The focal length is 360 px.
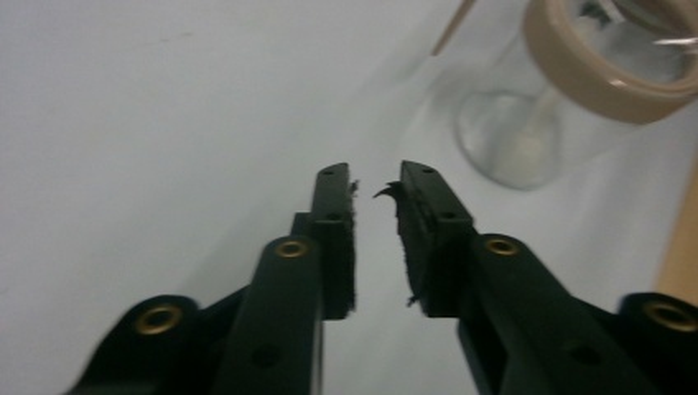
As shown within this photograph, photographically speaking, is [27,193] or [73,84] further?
[73,84]

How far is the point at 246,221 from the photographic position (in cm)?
18.6

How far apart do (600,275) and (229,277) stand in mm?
207

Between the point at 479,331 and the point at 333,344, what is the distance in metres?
0.11

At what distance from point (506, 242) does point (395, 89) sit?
0.18 metres

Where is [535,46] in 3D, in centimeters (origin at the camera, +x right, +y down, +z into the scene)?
(7.9, -6.3, 14.8)

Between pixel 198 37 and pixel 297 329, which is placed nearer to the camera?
pixel 297 329

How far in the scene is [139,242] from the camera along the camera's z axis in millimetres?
174

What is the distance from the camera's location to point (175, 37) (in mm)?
221

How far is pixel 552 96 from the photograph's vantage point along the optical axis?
159 mm

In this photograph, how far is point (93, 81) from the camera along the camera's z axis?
0.20m

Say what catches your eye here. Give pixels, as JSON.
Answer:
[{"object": "jar", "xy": [545, 116]}]

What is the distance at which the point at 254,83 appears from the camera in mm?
218

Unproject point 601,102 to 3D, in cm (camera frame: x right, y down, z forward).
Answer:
(10.1, -3.7, 14.1)

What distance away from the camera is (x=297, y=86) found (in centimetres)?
22.2

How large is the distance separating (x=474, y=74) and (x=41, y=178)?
0.870ft

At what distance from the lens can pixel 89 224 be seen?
17.3cm

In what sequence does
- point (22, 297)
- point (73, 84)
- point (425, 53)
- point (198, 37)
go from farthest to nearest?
point (425, 53) > point (198, 37) > point (73, 84) > point (22, 297)
